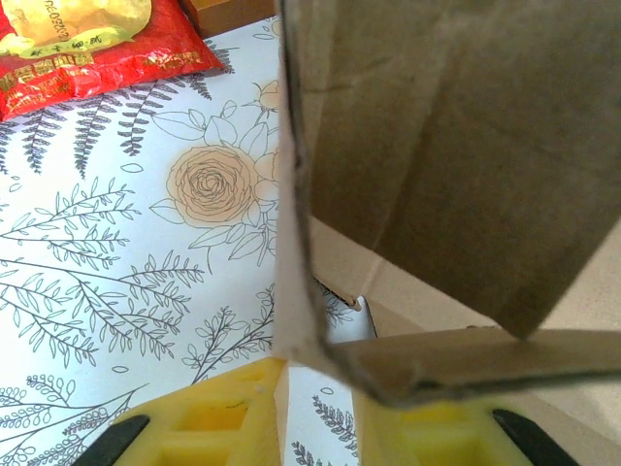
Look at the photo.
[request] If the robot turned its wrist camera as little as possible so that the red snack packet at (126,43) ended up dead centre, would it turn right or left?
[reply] left
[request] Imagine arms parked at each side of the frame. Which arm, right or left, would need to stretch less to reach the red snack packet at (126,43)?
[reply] left
